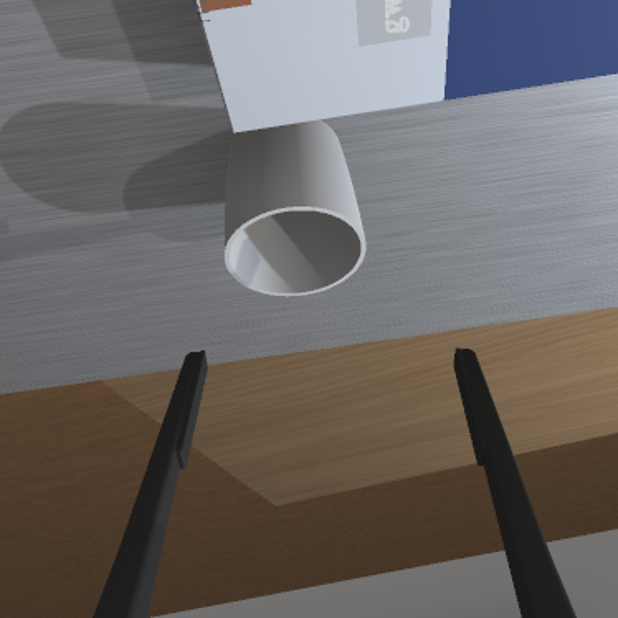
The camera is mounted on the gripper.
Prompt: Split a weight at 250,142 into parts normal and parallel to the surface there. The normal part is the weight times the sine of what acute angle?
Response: About 4 degrees

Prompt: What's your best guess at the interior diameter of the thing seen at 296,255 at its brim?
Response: About 46mm

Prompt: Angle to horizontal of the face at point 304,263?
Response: About 89 degrees

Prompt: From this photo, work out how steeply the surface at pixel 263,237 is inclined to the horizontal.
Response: About 87 degrees

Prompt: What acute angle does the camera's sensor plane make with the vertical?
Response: About 33 degrees

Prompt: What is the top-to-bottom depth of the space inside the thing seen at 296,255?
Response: About 45mm

